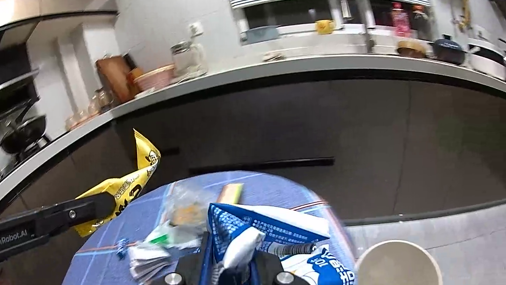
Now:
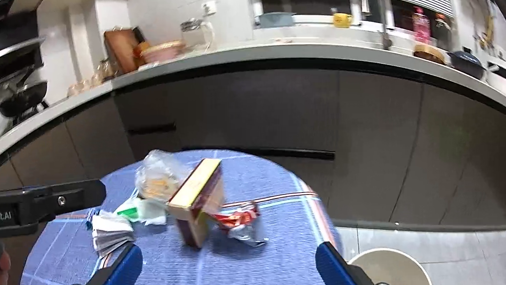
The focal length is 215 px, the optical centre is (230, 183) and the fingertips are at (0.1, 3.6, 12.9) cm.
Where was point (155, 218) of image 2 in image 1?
[188, 242]
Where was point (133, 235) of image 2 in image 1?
[171, 259]
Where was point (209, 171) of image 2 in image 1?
[235, 195]
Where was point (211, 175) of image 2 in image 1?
[239, 199]
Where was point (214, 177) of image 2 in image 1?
[242, 200]
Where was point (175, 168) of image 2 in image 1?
[201, 196]
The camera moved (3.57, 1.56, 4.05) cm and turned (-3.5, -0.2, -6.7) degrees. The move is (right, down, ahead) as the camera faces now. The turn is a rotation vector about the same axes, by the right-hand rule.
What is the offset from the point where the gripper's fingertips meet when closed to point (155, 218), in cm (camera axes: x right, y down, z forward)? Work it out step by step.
Same point in image 1: (188, 242)
Lens distortion: too large to triangulate
Depth ~ 31.4 cm
Right of the camera ~ -11.7 cm
Down from the camera ~ 5.4 cm
From the fingertips = (right, down, depth) - fingertips = (-11.7, 5.4, 31.4) - (0.1, 3.6, 12.9) = (-11.8, 1.8, 18.5) cm
Would the fingertips close on that exact spot? no
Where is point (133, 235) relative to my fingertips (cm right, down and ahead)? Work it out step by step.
Same point in image 1: (171, 259)
Lens distortion: too large to triangulate
Depth ~ 29.9 cm
Right of the camera ~ -14.9 cm
Down from the camera ~ 8.0 cm
From the fingertips = (right, down, depth) - fingertips = (-14.9, 8.0, 29.9) - (0.1, 3.6, 12.9) = (-15.0, 4.4, 17.0) cm
Would the fingertips close on that exact spot? no
